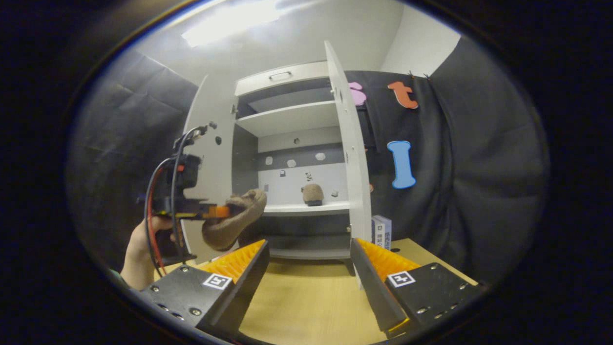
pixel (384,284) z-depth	60 millimetres
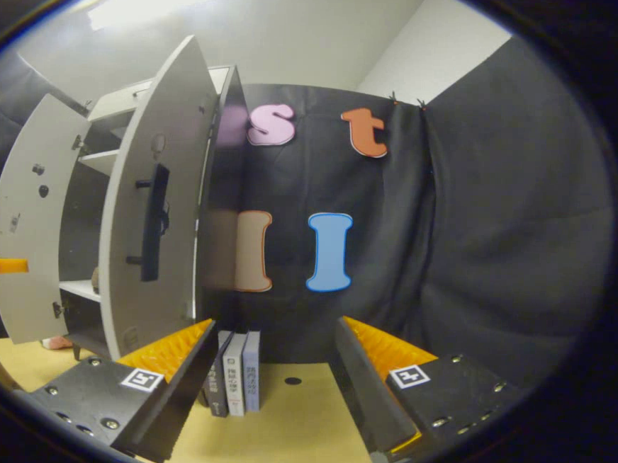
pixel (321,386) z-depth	598 millimetres
